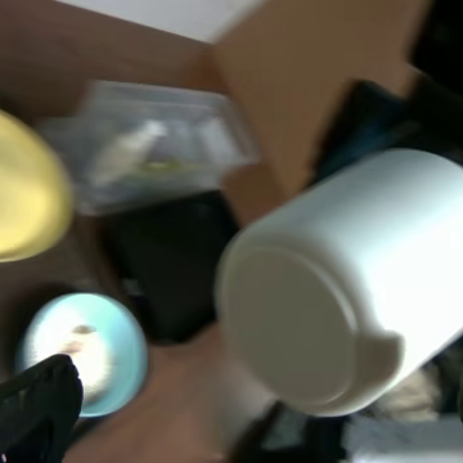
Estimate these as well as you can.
Fingertips: closer than 20 centimetres to the light blue bowl @ (99, 309)? Return a boolean.
False
